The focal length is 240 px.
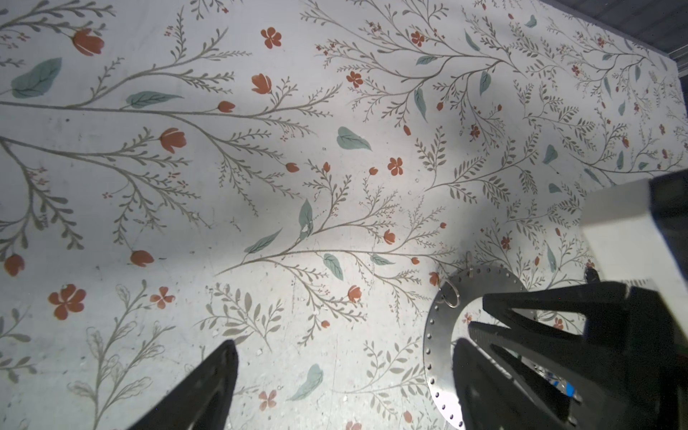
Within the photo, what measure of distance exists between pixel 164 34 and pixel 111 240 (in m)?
0.136

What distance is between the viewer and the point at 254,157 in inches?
7.07

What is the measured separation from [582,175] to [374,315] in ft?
1.066

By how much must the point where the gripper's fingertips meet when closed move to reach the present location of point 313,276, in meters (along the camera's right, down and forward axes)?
(-0.023, -0.008, 0.089)

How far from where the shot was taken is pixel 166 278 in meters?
0.153

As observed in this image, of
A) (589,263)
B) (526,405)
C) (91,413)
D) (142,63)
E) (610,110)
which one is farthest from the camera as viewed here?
(610,110)

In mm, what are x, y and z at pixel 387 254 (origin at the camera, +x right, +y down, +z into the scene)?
(36, 31, 205)

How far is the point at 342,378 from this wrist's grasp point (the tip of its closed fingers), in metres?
0.107

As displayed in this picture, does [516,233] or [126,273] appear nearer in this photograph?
[126,273]

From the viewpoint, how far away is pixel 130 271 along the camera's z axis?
147 mm

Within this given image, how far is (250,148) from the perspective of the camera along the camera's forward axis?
7.06 inches

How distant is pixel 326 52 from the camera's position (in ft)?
0.688

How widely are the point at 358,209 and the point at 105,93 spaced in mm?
185

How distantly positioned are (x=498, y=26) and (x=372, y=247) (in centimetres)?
30.0

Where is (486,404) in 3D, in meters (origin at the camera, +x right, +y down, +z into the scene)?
(0.043, 0.053, 0.073)

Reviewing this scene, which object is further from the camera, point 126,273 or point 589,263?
point 589,263

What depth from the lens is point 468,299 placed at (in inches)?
8.70

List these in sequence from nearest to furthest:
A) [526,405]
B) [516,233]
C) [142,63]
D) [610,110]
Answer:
[526,405] → [142,63] → [516,233] → [610,110]

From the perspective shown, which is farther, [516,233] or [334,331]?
[516,233]

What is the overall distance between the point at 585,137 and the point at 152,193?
1.579 ft

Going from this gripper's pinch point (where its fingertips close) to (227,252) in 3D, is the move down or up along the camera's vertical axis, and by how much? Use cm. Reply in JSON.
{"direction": "up", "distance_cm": 2.7}

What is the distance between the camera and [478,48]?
0.900ft

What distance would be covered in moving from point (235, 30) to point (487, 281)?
298 mm

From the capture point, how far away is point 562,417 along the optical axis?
0.142 meters

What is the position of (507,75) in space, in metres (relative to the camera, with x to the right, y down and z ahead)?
(0.193, -0.154, 0.285)

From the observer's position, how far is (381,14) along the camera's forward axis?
235 millimetres

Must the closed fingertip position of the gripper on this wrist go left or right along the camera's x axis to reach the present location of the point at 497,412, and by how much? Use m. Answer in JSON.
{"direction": "right", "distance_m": 0.044}
